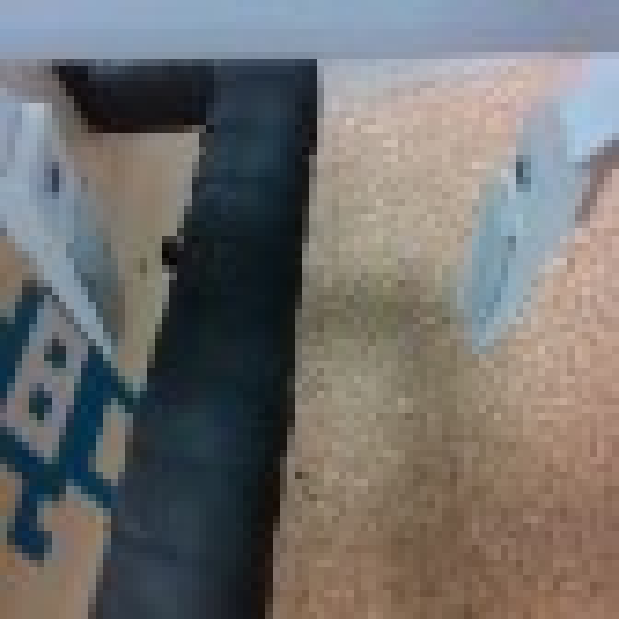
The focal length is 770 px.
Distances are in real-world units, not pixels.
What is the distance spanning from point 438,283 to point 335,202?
0.072m

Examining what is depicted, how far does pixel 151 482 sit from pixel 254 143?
81 mm

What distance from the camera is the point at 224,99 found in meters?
0.188

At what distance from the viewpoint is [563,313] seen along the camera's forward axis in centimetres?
29.6

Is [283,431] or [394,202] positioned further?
[394,202]

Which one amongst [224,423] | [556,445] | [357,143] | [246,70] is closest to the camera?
[224,423]

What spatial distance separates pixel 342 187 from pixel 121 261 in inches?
6.06

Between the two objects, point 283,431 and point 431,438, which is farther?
point 431,438

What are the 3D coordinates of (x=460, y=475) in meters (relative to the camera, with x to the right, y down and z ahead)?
(0.050, 0.057, 0.270)

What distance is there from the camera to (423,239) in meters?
0.333

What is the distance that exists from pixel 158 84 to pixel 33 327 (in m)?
0.075

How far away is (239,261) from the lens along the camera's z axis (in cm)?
16.0

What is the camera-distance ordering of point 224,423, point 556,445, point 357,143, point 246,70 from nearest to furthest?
1. point 224,423
2. point 246,70
3. point 556,445
4. point 357,143

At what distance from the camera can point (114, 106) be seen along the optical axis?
0.734 ft

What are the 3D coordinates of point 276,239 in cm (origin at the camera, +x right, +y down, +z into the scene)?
(-0.9, -1.5, 16.5)

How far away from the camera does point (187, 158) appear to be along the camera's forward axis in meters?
0.276

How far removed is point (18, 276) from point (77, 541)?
0.072 metres

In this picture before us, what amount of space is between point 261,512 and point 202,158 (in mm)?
85

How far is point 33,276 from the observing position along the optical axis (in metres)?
0.193

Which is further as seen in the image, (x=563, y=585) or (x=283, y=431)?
(x=563, y=585)

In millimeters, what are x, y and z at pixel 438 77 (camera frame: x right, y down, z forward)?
(59, -113, 378)

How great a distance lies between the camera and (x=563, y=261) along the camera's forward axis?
1.010ft

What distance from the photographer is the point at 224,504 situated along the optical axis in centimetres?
13.2
